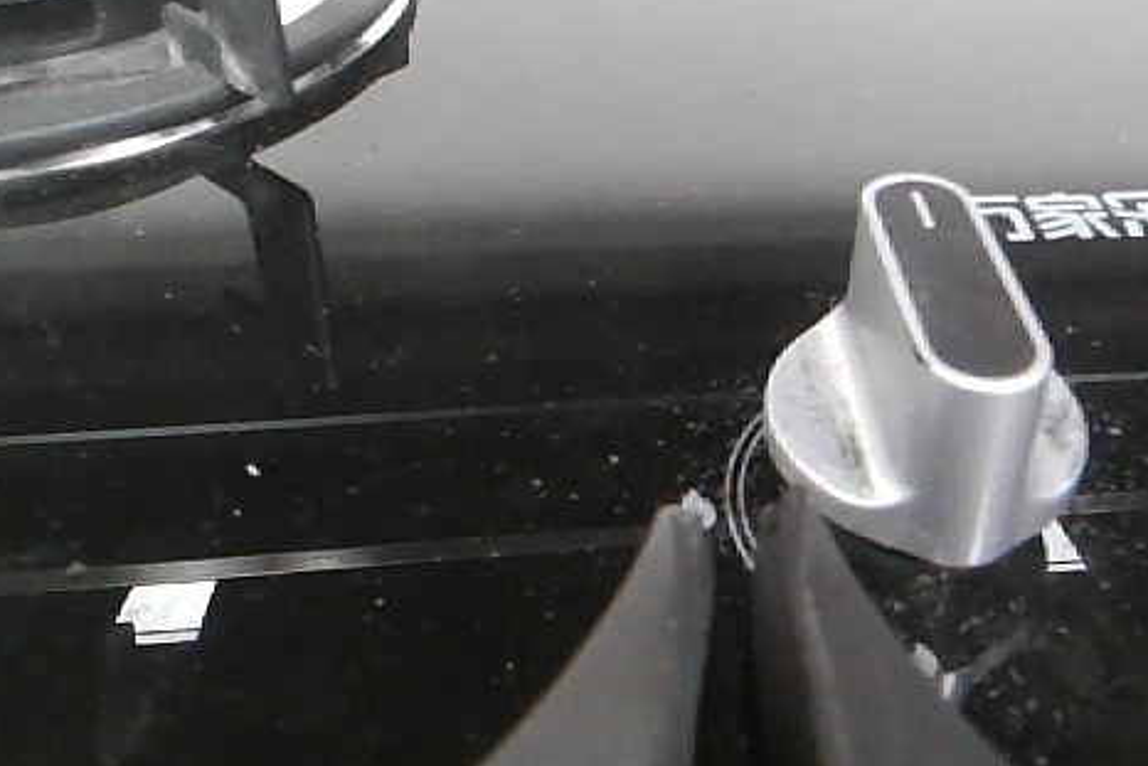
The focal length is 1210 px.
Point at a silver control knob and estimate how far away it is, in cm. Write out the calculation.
Pixel: (925, 422)
Edge pixels: (868, 535), (1007, 264)
Size in the image = sqrt((1007 - 868)^2 + (535 - 264)^2) = 305 px
Real size ≈ 3.8 cm
Depth = focal length * real size / size in the image = 1210 * 3.8 / 305 = 15.1 cm
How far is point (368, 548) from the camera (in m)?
0.163
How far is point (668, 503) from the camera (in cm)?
16.9
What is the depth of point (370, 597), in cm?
15.6
